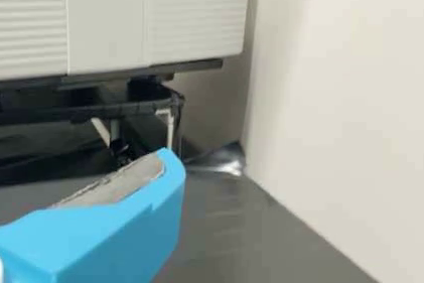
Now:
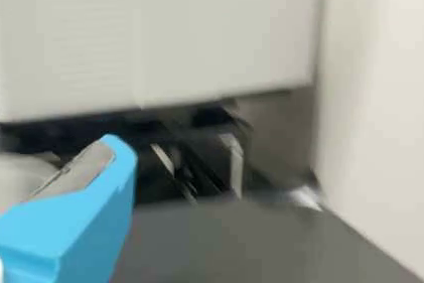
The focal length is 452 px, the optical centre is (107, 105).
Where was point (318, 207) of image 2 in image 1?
[242, 177]
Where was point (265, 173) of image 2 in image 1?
[194, 142]
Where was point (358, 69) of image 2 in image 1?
[285, 42]
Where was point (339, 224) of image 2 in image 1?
[261, 190]
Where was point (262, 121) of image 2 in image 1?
[195, 92]
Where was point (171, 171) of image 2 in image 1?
[107, 143]
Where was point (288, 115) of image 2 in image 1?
[220, 86]
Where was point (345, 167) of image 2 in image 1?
[270, 137]
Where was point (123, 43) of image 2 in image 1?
[54, 8]
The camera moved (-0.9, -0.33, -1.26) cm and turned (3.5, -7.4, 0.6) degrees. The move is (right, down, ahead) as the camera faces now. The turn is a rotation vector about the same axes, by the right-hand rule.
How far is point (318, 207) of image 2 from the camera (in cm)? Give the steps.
Match in image 1: (242, 177)
Lens distortion: small
Without the rotation = (242, 177) rotated by (-3.5, 7.4, -0.6) degrees = (312, 208)
Disparity in x = 312 − 318 = -6 px, too small to triangulate
Estimated depth ≈ 27.2 cm
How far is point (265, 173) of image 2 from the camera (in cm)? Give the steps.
Match in image 1: (194, 142)
Lens distortion: small
Without the rotation = (194, 142) rotated by (-3.5, 7.4, -0.6) degrees = (258, 171)
Disparity in x = 258 − 265 = -7 px, too small to triangulate
Estimated depth ≈ 64.5 cm
